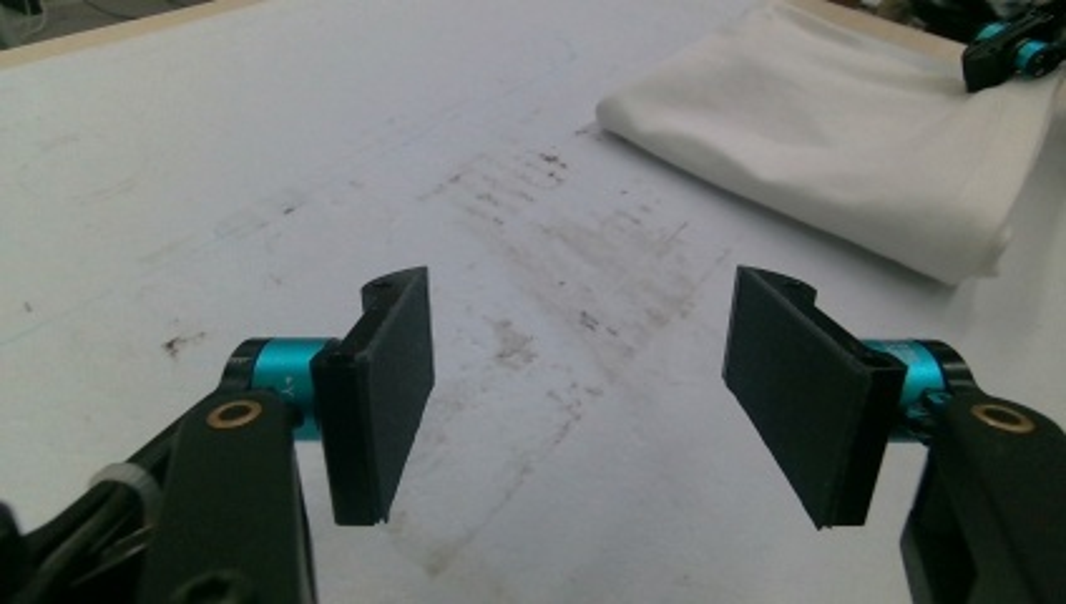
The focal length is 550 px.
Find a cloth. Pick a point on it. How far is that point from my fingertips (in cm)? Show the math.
Where the fingertips would meet: at (579, 338), depth ~ 11.4 cm
Cloth: at (830, 127), depth ~ 29.4 cm
Ahead = object depth - fingertip depth = 29.4 - 11.4 = 18.0 cm
Right of the fingertips ~ 15.2 cm
Down from the fingertips ~ -10.3 cm
Distance = sqrt(ahead**2 + right**2 + down**2) = sqrt(18.0**2 + 15.2**2 + (-10.3)**2) = 25.7 cm
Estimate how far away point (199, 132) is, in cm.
27.1
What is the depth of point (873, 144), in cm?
27.5
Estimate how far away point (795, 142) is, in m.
0.283
